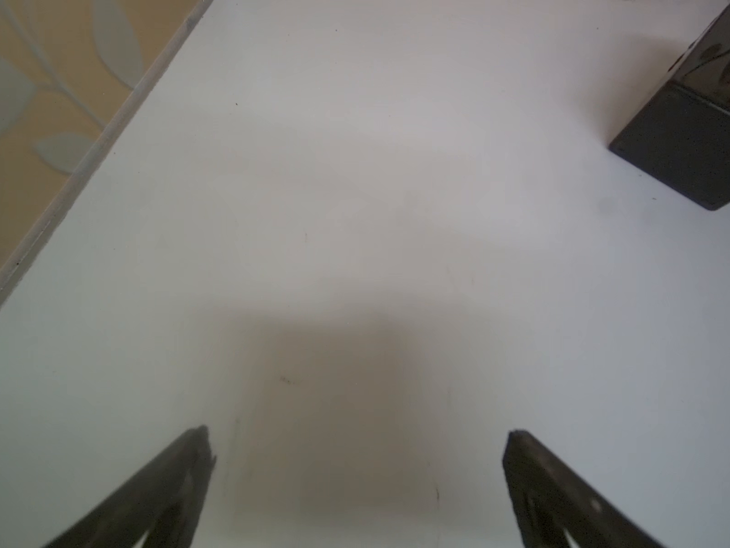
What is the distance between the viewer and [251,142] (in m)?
0.205

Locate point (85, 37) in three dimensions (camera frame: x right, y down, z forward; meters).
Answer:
(-0.225, -0.178, 0.238)

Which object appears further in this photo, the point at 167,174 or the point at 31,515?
the point at 167,174

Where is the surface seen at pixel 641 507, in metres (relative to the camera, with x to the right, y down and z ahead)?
(0.114, 0.090, 0.130)

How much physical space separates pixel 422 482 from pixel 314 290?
97mm

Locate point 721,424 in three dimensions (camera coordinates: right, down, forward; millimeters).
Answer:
(160, 64, 142)

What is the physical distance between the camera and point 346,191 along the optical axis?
0.624ft

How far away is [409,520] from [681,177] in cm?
23.3

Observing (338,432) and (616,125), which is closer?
(338,432)

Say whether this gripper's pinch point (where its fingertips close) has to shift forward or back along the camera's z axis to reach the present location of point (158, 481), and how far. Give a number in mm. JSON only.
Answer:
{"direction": "back", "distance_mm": 24}

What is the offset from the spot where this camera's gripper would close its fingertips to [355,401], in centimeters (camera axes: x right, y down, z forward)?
(-0.2, 0.6, 4.8)

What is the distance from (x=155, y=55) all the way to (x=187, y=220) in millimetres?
237

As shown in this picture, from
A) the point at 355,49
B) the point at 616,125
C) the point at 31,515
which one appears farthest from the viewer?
the point at 355,49

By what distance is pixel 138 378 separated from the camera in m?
0.146

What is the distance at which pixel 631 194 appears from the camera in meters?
0.191

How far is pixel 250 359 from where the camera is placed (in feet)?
0.494

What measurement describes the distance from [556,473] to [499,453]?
70mm

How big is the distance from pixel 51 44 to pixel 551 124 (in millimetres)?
365

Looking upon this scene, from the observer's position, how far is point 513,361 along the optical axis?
5.98 inches

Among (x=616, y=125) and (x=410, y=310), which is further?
(x=616, y=125)

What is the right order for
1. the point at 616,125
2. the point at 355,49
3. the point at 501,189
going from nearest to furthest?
1. the point at 501,189
2. the point at 616,125
3. the point at 355,49

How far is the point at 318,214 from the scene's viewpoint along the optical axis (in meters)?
0.183

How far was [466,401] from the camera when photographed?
0.474 feet

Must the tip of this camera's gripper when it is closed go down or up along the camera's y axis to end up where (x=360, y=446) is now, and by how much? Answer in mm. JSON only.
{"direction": "down", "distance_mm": 22}

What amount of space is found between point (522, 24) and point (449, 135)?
0.458ft

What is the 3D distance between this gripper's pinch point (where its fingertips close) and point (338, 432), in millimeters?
47

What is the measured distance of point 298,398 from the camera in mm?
144
